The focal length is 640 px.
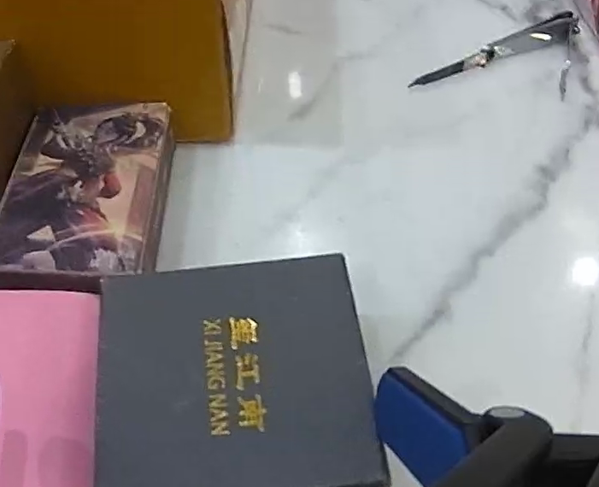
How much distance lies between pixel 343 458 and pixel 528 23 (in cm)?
29.1

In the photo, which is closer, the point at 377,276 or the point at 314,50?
the point at 377,276

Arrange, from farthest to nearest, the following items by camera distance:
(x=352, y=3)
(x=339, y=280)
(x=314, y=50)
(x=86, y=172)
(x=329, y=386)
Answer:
1. (x=352, y=3)
2. (x=314, y=50)
3. (x=86, y=172)
4. (x=339, y=280)
5. (x=329, y=386)

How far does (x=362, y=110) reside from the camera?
289 millimetres

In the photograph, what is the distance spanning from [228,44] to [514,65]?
165 millimetres

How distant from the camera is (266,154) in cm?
26.8

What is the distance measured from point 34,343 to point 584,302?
0.193 metres

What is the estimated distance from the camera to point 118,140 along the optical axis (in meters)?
0.237

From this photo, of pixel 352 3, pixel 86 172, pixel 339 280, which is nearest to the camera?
pixel 339 280

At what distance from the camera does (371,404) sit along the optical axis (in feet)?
0.530

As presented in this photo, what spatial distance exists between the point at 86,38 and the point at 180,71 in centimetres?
3.9

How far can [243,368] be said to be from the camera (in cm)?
16.6

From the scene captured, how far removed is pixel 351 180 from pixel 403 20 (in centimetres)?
13.2

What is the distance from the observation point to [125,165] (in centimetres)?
22.8

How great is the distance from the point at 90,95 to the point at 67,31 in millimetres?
32

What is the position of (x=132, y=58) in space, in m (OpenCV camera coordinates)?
(-0.064, -0.072, 0.235)

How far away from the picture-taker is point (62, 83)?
24.3cm

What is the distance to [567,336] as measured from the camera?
8.49 inches

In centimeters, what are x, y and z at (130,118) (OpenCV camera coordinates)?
(-6.7, -5.0, 24.5)

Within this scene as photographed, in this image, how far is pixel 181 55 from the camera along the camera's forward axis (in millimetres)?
235

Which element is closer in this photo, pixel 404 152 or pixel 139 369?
pixel 139 369

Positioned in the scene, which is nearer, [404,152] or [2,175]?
[2,175]

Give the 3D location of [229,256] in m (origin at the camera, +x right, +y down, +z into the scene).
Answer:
(-0.026, 0.005, 0.234)
